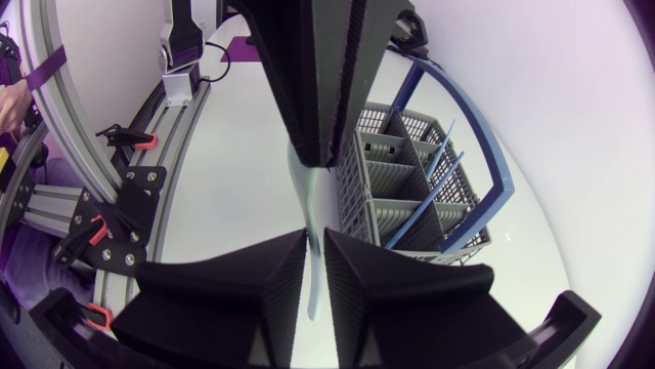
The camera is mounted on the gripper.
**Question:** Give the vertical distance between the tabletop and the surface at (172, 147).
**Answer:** 1.5 inches

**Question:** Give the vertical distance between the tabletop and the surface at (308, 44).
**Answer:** 10.4 inches

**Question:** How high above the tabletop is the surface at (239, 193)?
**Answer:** 0.0 inches

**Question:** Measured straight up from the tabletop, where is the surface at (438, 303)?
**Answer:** 9.6 inches

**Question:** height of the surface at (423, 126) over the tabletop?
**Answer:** 3.9 inches

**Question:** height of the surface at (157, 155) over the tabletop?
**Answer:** 1.5 inches

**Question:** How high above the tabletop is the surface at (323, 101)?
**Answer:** 9.8 inches

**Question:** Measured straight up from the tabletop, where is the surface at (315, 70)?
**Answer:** 10.1 inches

